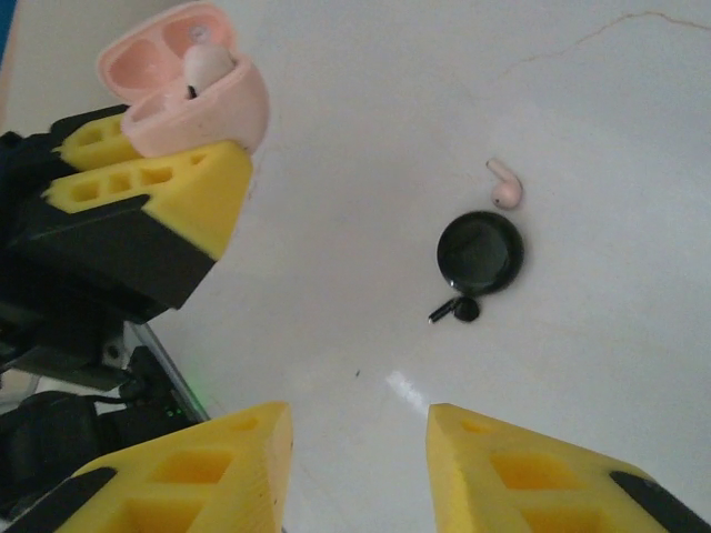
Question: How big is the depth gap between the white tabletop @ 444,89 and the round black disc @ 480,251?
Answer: 4.0 cm

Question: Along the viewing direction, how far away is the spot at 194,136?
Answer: 14.1 cm

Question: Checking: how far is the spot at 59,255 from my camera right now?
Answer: 13.9 cm

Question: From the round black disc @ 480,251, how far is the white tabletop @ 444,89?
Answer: 11.5 cm

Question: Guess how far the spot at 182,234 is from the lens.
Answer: 14.6 cm

